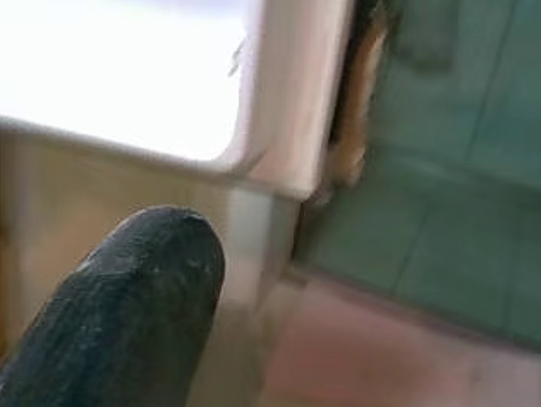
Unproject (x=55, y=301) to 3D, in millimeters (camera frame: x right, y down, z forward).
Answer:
(-21, 10, 72)

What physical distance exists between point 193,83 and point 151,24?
4.5cm

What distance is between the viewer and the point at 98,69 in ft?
1.531

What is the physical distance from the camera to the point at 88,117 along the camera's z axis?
0.440 meters

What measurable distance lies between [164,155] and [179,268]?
343 millimetres

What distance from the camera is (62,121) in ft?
1.440

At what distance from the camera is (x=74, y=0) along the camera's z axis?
0.460m

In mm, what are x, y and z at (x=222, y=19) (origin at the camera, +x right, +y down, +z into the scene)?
(-29, -114, 434)

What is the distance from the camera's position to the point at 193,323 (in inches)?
3.63

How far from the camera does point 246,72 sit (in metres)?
0.395

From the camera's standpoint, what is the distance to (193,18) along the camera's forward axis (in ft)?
1.440

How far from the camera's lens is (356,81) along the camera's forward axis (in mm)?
448

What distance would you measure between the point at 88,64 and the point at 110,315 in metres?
0.426

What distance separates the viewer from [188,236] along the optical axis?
0.094 meters

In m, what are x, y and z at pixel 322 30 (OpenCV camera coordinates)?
(0.031, -0.103, 0.409)
